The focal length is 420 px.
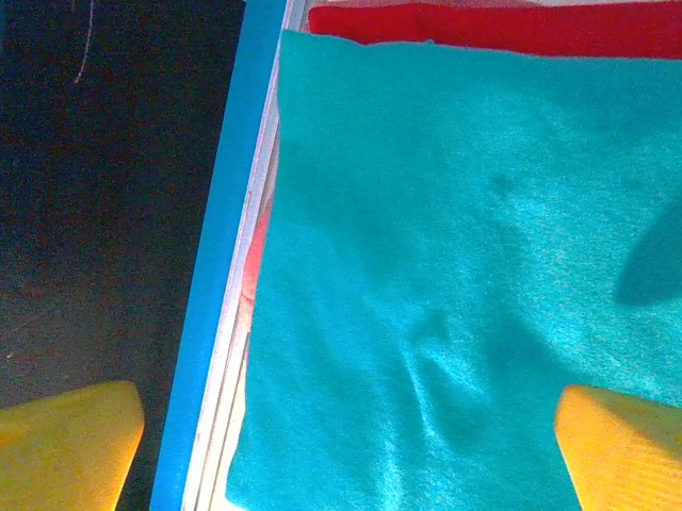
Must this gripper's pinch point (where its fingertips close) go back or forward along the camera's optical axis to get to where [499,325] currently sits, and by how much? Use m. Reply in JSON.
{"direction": "forward", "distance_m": 0.046}

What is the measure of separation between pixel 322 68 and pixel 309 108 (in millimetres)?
14

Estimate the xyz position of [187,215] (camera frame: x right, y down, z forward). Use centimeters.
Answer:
(-10.3, -2.6, 27.6)

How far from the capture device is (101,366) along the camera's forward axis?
0.261 m

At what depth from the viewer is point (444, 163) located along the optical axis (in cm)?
14.0

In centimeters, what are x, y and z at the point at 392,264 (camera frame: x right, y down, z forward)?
(1.9, 0.3, 15.1)

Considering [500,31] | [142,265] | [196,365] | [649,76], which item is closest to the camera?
[649,76]

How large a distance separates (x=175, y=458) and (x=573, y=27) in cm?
35.2

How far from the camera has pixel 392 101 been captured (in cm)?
14.1

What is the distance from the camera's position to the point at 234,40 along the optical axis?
0.866ft

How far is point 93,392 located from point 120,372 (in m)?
0.218

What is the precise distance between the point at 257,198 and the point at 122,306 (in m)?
0.109

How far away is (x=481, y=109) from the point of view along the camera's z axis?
132 millimetres

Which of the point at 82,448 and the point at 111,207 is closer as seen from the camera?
the point at 82,448

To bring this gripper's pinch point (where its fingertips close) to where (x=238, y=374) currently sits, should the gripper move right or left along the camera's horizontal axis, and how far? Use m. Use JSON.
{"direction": "left", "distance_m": 0.070}

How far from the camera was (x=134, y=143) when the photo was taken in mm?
234

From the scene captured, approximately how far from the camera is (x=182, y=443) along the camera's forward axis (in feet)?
1.006

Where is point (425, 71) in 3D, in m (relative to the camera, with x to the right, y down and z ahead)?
(0.028, -0.060, 0.135)

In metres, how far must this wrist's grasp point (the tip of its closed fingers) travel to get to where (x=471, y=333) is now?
0.066

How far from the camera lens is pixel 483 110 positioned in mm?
131

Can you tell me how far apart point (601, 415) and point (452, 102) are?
0.325 ft

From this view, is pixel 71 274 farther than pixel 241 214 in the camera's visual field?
No

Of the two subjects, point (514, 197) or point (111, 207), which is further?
point (111, 207)

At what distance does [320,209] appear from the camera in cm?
15.5

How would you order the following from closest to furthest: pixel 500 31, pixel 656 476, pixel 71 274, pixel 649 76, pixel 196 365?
pixel 656 476 → pixel 649 76 → pixel 500 31 → pixel 71 274 → pixel 196 365

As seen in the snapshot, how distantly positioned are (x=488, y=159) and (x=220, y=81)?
0.198m

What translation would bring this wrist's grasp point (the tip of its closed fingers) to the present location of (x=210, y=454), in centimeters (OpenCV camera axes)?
(-9.4, 10.7, 19.9)
